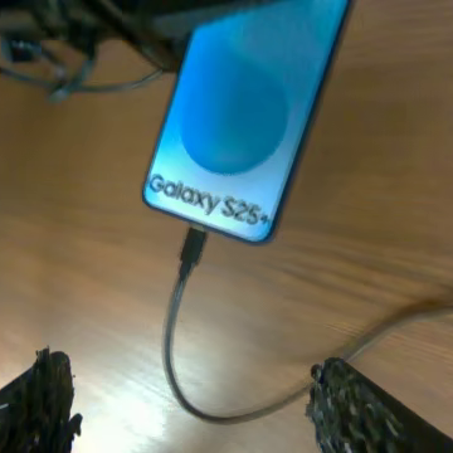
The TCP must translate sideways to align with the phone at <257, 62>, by 2.6 cm right.
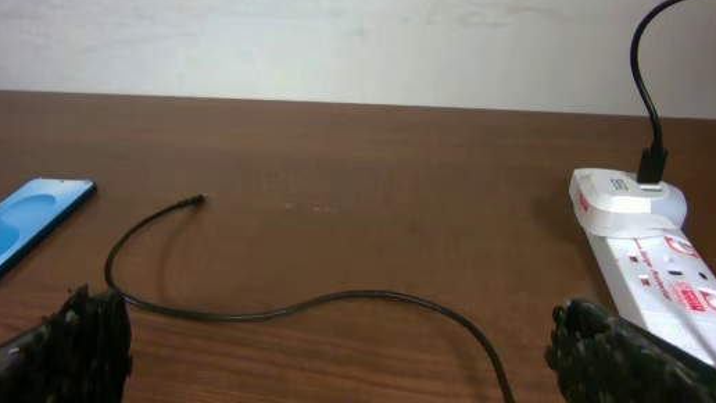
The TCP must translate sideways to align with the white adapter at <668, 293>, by 20.4 cm right.
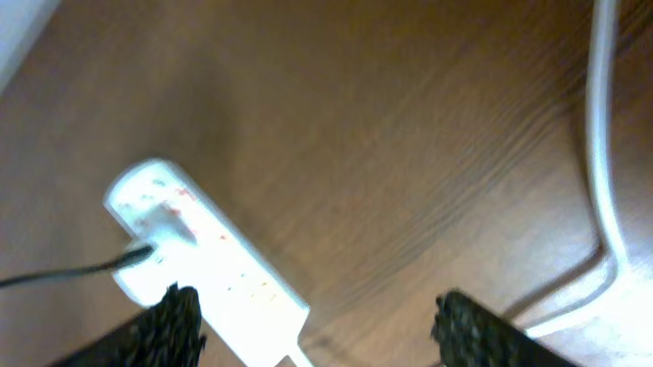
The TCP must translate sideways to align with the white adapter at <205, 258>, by 9.7 cm left.
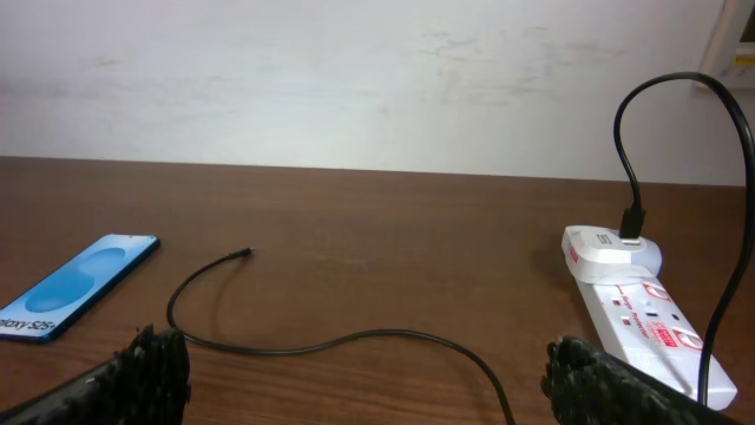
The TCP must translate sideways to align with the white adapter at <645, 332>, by 20.4 cm right.
